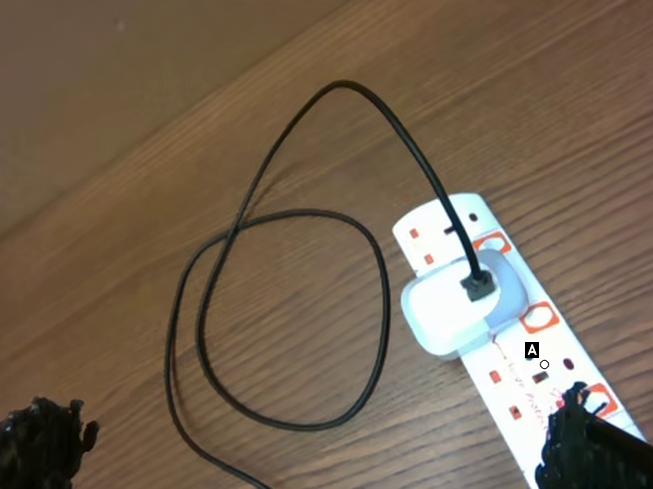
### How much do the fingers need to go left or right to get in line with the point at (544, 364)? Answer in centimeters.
Right 13.3 centimetres

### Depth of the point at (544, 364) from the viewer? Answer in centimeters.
28.1 centimetres

